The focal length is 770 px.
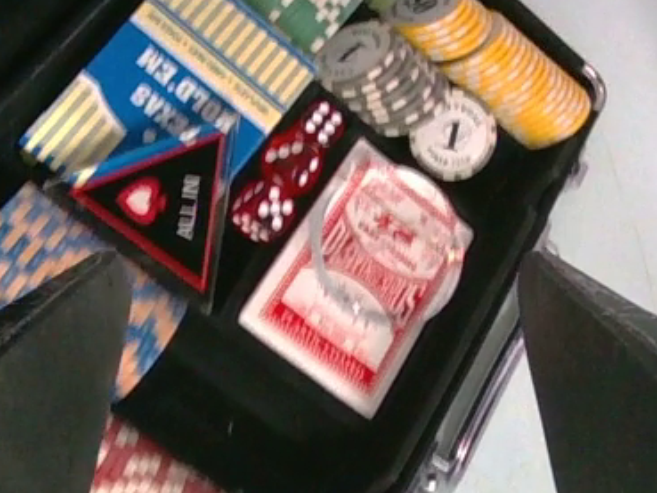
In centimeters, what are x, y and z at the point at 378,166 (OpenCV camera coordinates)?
(2.0, -3.3, 31.0)

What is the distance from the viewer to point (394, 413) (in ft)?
0.973

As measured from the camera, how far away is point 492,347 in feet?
1.145

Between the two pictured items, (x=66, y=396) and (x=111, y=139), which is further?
(x=111, y=139)

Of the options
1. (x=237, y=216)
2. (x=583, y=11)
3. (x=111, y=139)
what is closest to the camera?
(x=111, y=139)

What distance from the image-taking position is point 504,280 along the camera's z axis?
0.319 m

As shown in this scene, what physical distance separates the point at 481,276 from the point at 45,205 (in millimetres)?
169

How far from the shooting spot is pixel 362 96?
0.307 metres

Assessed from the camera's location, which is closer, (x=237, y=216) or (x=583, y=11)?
(x=237, y=216)

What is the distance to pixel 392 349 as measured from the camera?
30.5 centimetres

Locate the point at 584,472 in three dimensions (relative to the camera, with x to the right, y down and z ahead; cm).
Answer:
(3.7, 3.3, 11.4)

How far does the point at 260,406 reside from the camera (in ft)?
0.965

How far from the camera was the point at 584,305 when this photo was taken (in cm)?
11.3

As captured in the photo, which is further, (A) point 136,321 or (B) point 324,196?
(B) point 324,196

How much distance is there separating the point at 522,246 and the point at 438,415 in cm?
8.1

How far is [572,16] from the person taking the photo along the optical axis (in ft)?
1.330

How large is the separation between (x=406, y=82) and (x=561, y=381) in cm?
20.3

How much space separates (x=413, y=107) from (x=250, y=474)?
15.4 cm

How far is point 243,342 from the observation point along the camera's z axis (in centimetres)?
28.2

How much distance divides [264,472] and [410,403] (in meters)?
0.060

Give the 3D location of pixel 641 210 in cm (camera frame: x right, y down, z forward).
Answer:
(16.5, -1.9, 40.3)

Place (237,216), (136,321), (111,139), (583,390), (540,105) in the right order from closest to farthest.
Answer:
(583,390) → (136,321) → (111,139) → (237,216) → (540,105)

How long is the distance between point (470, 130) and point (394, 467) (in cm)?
14.6
